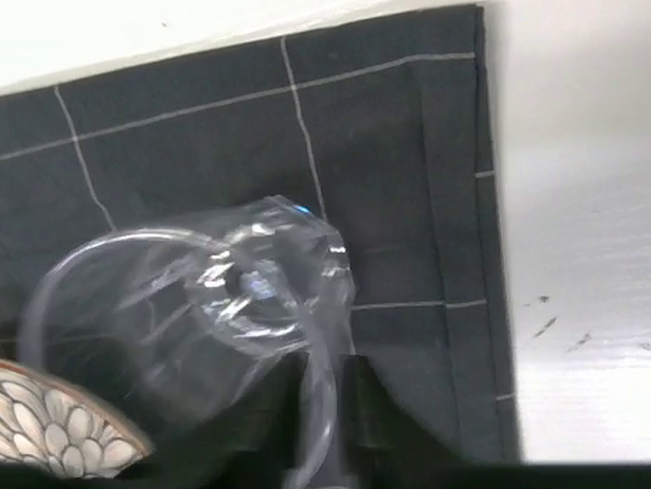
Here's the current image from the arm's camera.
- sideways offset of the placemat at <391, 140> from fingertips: right by 2 centimeters
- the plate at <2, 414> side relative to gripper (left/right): left
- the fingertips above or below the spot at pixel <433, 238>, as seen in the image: below
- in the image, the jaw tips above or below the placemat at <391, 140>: below
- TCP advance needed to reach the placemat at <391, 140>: 9 centimeters
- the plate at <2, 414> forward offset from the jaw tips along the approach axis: 6 centimeters
